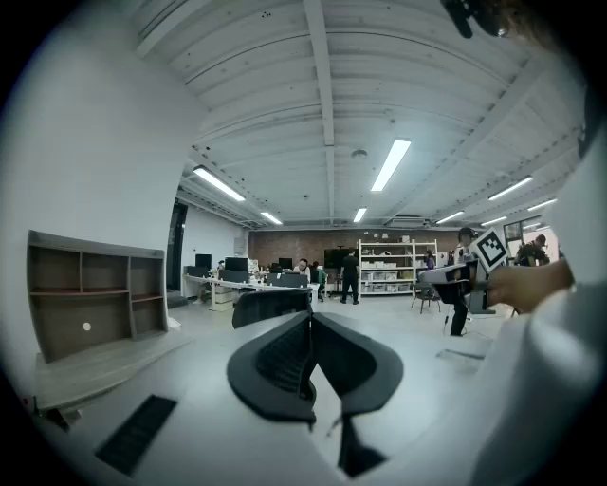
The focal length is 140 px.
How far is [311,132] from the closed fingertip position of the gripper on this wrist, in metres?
2.18

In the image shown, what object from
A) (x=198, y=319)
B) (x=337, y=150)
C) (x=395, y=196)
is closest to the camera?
(x=337, y=150)

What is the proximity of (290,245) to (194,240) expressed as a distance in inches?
132.64

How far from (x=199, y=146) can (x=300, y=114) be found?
1663 millimetres

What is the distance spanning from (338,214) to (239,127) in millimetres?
3998

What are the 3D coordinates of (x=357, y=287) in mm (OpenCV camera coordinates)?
(1669, 1461, 4384)

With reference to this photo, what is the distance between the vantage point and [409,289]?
4.34 m

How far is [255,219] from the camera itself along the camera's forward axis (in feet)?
16.73

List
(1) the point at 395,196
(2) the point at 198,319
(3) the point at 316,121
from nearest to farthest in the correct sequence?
(3) the point at 316,121 < (2) the point at 198,319 < (1) the point at 395,196

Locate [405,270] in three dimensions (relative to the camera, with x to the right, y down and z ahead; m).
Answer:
(3.569, 1.001, 4.479)

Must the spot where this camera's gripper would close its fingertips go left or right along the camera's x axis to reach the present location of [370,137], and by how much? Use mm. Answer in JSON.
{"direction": "right", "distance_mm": 893}

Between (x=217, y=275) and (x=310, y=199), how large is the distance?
3.16 metres

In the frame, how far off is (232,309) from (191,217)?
306.2 centimetres

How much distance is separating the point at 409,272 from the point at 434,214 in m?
2.35

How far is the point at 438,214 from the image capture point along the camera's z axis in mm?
4026

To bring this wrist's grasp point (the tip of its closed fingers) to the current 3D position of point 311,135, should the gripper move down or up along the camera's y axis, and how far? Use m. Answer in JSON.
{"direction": "up", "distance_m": 1.525}

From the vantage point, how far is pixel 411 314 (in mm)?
2720

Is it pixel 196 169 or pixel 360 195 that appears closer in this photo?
pixel 196 169

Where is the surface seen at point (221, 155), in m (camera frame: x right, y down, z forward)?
(-1.432, -1.484, 2.022)

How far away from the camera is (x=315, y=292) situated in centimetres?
269.5

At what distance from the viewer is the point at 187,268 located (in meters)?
3.43

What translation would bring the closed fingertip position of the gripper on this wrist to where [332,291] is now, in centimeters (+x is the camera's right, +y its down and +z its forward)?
(99.4, 180.5, 502.1)

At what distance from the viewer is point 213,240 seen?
15.157ft

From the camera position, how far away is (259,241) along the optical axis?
5832 mm

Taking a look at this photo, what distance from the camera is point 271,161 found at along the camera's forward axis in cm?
232.9

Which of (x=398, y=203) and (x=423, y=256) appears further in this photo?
(x=423, y=256)

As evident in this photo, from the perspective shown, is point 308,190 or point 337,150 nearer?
point 337,150
